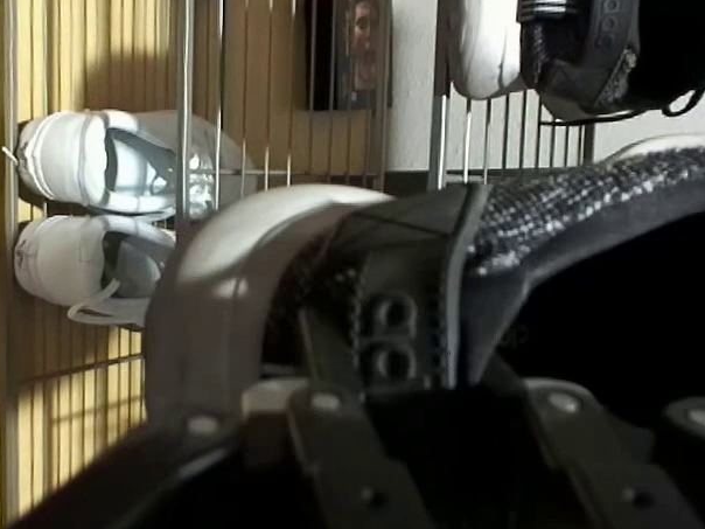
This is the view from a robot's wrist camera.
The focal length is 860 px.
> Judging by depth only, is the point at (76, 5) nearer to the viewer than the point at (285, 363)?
No
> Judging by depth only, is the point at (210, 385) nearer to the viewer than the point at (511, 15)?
Yes
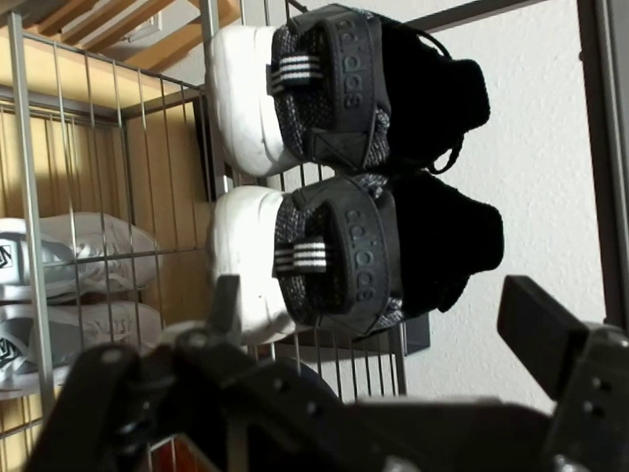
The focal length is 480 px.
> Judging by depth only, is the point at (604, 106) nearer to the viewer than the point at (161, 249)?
Yes
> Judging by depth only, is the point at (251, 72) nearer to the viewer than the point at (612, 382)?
No
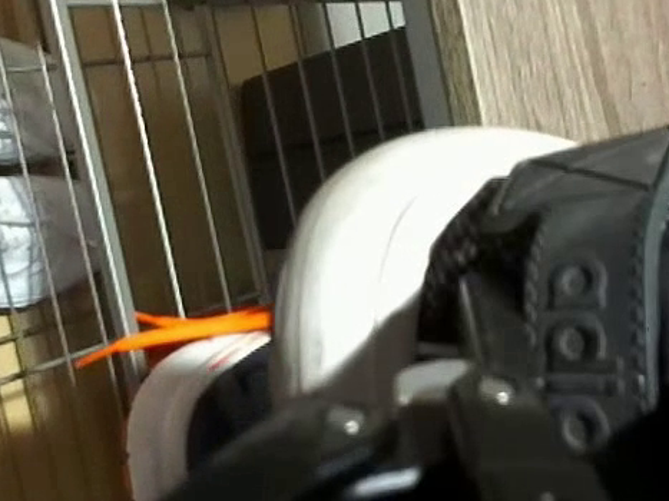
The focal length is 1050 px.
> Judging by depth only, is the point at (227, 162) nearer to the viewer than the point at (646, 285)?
No
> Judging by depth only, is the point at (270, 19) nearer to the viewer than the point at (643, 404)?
No
